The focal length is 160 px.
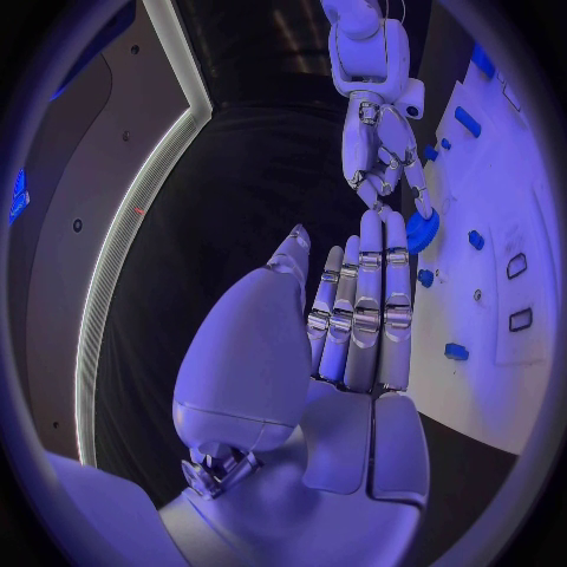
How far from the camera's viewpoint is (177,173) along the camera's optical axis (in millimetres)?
917

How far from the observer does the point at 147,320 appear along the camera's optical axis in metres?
0.631

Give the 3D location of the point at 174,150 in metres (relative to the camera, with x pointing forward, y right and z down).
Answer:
(0.930, -0.908, -0.866)

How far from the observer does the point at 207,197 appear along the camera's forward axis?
30.66 inches

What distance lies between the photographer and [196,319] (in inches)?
23.76

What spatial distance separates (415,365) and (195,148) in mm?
1551

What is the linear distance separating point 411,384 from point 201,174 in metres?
1.211

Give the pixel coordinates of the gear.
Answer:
(424, 230)

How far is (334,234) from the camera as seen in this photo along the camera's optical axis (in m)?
0.627

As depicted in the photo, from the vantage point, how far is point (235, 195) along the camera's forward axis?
75.2 centimetres

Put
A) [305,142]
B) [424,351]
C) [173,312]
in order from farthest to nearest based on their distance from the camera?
[305,142], [173,312], [424,351]

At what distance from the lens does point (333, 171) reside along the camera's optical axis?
71.9 cm

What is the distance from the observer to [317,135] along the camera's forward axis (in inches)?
32.30

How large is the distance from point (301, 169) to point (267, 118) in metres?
0.596

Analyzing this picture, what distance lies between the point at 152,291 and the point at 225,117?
1.296 meters

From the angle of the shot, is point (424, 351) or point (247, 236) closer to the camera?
point (424, 351)

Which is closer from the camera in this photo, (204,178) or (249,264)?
(249,264)

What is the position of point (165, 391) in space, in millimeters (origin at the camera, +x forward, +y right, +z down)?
(530, -538, 387)
